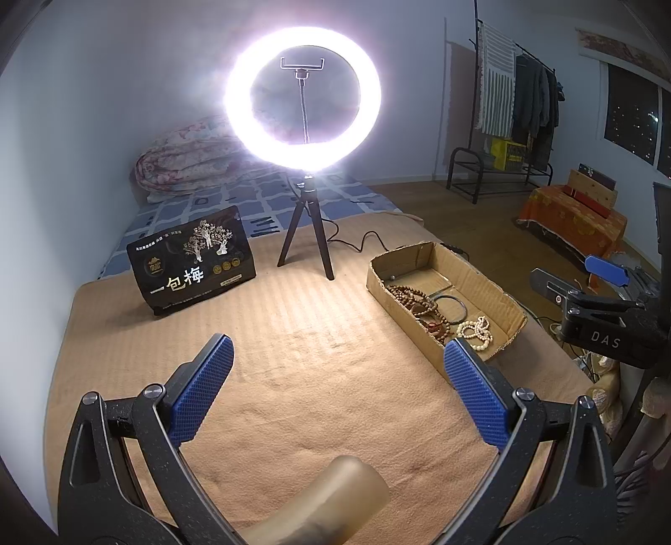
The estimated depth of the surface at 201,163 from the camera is 0.986 metres.
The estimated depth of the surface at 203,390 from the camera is 0.081 metres.
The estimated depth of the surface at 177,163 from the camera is 0.926 metres.
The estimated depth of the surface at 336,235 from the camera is 0.659 metres.
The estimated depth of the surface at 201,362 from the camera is 0.087 metres.
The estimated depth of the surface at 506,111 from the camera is 1.503 metres.
